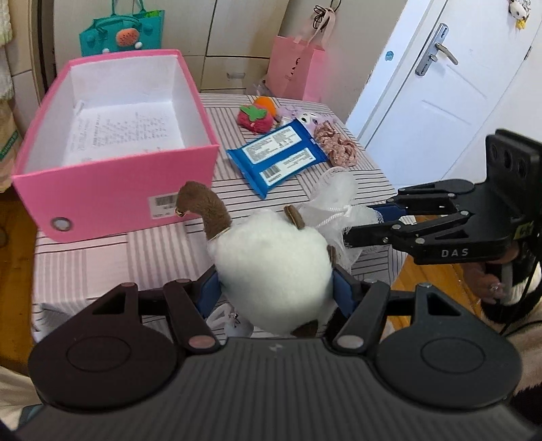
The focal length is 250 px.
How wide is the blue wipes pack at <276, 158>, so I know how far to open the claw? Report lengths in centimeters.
7.4 cm
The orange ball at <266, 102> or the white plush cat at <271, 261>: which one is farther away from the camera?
the orange ball
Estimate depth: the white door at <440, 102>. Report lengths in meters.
0.802 m
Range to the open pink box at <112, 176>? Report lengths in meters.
0.185 m
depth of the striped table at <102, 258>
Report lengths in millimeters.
224 mm
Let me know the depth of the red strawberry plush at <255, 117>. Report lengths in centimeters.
41.7 cm
